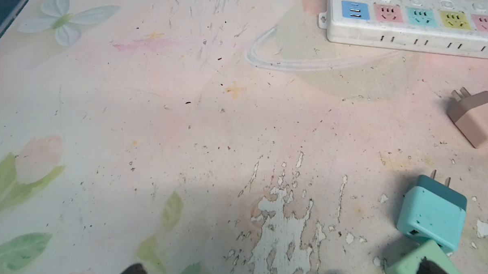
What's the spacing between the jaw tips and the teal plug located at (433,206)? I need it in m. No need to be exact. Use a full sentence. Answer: The teal plug located at (433,206) lies roughly 0.17 metres from the fingertips.
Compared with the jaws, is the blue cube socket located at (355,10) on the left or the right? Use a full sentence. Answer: To center on the blue cube socket located at (355,10), the arm must translate right.
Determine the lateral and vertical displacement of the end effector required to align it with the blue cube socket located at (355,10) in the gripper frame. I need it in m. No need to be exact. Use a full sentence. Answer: In the gripper frame, pointing the fingers straight at the blue cube socket located at (355,10) calls for a shift of 0.09 metres right and 0.04 metres up.
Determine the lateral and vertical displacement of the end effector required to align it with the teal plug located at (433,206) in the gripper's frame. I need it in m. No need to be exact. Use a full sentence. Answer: To line the gripper up with the teal plug located at (433,206) in its own frame, it should move 0.12 metres right and 0.07 metres down.
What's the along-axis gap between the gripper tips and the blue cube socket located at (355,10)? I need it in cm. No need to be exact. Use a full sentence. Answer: To be level with the blue cube socket located at (355,10), the gripper must still advance 30 centimetres.
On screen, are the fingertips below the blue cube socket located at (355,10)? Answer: Yes.
